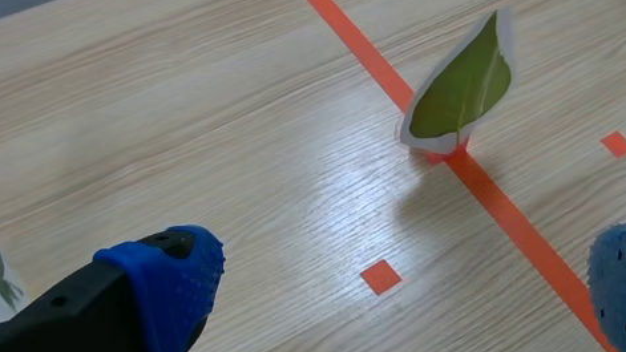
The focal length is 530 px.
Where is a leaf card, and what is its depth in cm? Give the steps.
Location: (473, 77)
Edges: (412, 147), (512, 35)
Span in pixels = √((512 − 412)² + (147 − 35)²) = 150 px
Physical span ≈ 9.4 cm
Depth = focal length × physical span / span in pixels = 530 × 9.4 / 150 = 33.2 cm
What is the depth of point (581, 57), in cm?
43.6
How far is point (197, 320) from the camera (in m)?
0.10
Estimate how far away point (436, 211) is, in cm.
36.4
